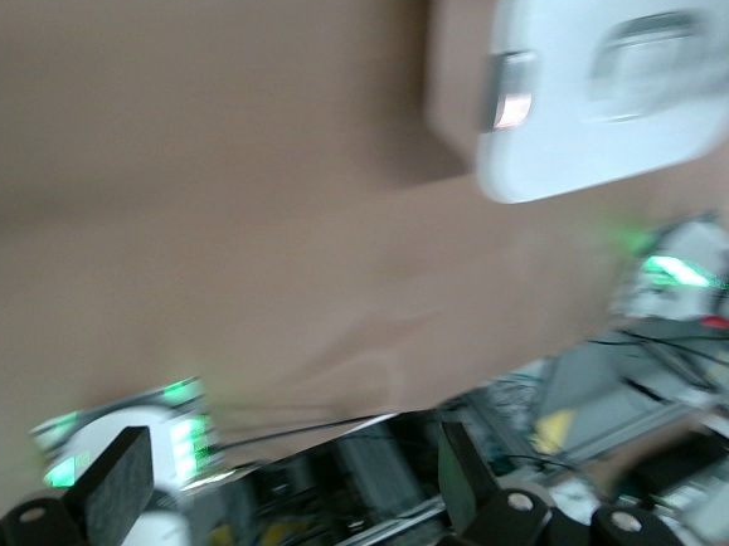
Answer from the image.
How should I move — left/right, up/down — so the gripper aims at the box at (608, 69)? Reply in plain English.
0.261 m right and 0.200 m up to line up with the box at (608, 69).
What's the forward offset of the box at (608, 69) from the fingertips along the tool axis? Tell me briefly.
Looks like 0.291 m.
